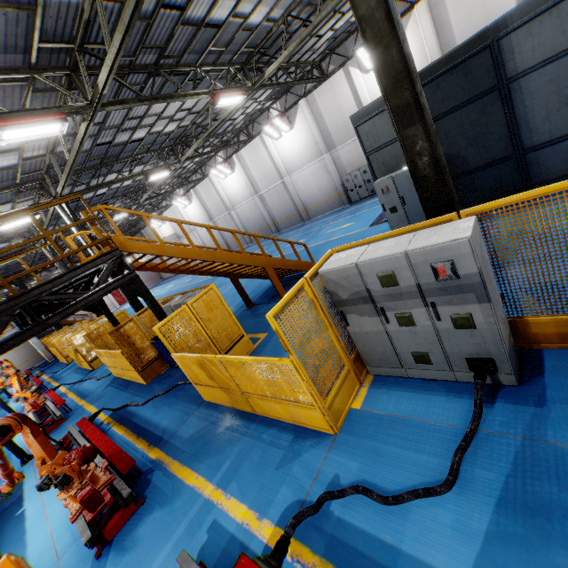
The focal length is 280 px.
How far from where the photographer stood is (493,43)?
7.09m

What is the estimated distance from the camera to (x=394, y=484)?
338 cm

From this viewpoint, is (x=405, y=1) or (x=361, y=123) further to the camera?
(x=405, y=1)

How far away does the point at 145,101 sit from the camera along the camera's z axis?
9.37 m

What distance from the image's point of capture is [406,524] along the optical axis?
2.99 m

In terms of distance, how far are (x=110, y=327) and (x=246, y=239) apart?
743 inches

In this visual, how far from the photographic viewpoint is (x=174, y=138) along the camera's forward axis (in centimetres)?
1739

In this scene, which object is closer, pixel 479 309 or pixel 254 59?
pixel 479 309

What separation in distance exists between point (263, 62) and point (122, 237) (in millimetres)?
12471

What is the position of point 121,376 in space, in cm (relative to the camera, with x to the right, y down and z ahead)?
(-690, 393, 1203)

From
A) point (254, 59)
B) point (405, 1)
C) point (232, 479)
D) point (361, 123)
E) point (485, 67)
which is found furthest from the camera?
point (405, 1)

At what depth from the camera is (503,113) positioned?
25.2 ft

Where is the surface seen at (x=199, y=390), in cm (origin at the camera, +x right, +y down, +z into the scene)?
(-210, 263, 703)

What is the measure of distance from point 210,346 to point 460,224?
20.4 feet

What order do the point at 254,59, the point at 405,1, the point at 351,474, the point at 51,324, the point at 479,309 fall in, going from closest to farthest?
the point at 479,309, the point at 351,474, the point at 51,324, the point at 254,59, the point at 405,1

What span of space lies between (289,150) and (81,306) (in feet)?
66.3

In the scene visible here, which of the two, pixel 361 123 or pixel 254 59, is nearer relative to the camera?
pixel 361 123

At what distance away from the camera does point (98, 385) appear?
12.6 m

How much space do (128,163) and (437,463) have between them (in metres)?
20.1

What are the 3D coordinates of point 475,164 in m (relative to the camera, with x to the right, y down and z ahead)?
(5.80, -3.62, 8.62)

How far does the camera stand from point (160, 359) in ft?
34.1

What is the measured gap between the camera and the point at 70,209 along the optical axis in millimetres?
13758

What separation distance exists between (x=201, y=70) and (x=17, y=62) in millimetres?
6147
